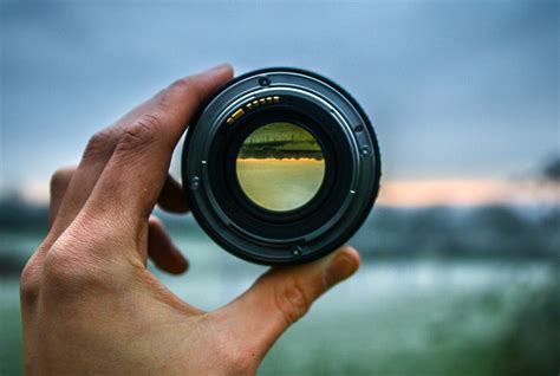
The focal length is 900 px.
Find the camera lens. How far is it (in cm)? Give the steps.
Location: (281, 167)
Endpoints: (184, 188), (376, 146)
Span in pixels = √((376 − 184)² + (188 − 146)²) = 197 px
Real span ≈ 7.2 cm
Distance = focal length × real span / span in pixels = 900 × 7.2 / 197 = 32.9 cm
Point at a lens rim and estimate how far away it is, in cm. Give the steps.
Location: (329, 108)
Endpoints: (187, 195), (376, 138)
Span in pixels = √((376 − 187)² + (195 − 138)²) = 197 px
Real span ≈ 7.2 cm
Distance = focal length × real span / span in pixels = 900 × 7.2 / 197 = 32.9 cm
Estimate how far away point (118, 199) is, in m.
0.31
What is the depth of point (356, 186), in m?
0.33
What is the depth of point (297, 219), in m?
0.33
